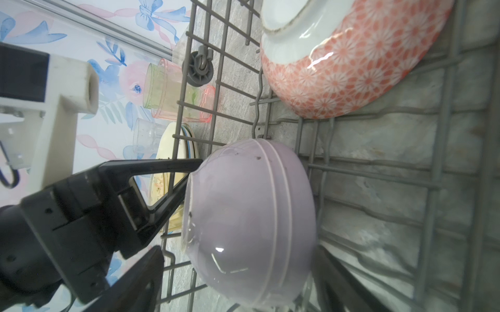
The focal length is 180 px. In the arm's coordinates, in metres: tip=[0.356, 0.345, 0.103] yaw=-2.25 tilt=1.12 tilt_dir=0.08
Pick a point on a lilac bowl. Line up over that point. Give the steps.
Lilac bowl: at (251, 216)
Spot straight below the gripper: (234, 256)
Error right in the picture ≈ 0.011 m
Error up in the picture ≈ 0.019 m
Picture right, in the arm's axes = (cos(yaw), sin(yaw)) = (cos(-2.25), sin(-2.25)) = (-0.628, -0.778)
Picture up, in the arm's axes = (-sin(yaw), cos(yaw)) = (0.778, -0.628)
Move = error right × picture right + error up × picture up = 0.011 × (-0.628, -0.778) + 0.019 × (0.778, -0.628) = (0.008, -0.020) m
Goal = tip + move = (0.356, 0.345) + (0.008, -0.020) = (0.364, 0.325) m
Length of the move = √(0.008² + (-0.020)²) = 0.022 m
Already lined up (within 0.02 m)? 0.022 ≥ 0.02, so no
